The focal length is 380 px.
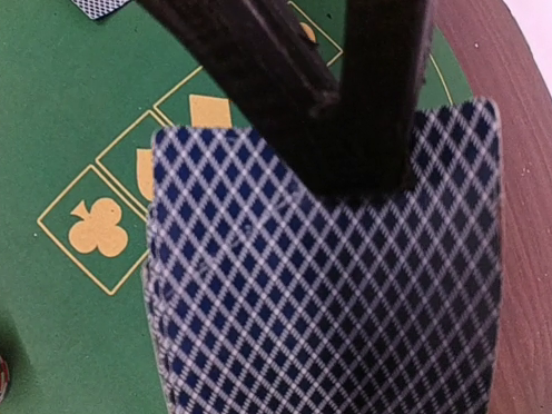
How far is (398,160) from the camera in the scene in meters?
0.052

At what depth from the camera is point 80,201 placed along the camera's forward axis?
0.181 meters

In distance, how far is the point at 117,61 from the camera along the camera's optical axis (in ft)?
0.653

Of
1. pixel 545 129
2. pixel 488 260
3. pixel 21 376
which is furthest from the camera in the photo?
pixel 545 129

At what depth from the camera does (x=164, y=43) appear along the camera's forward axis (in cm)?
21.2

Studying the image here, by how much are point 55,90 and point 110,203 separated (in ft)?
0.242

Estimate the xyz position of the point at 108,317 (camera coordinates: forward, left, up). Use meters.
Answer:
(0.176, 0.086, -0.057)

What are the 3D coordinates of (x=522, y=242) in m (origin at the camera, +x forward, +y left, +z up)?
(0.303, -0.231, -0.036)

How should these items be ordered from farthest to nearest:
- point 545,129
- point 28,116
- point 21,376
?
point 545,129, point 28,116, point 21,376

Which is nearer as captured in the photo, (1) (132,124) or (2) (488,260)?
(2) (488,260)

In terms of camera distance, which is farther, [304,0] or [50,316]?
[304,0]

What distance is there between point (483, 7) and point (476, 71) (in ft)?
0.395

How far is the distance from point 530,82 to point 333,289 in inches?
17.96

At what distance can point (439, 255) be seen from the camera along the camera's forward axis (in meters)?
0.054

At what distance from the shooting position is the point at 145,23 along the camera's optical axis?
209mm

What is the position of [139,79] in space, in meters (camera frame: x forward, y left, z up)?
(0.203, 0.081, 0.073)

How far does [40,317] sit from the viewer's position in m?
0.163

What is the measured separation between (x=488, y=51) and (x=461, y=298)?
15.52 inches

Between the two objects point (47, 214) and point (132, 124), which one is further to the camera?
point (132, 124)

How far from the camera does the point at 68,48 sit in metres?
0.189

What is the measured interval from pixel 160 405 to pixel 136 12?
0.230 metres

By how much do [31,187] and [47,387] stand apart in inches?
4.09

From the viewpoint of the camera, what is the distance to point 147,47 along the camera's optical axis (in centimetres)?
20.7
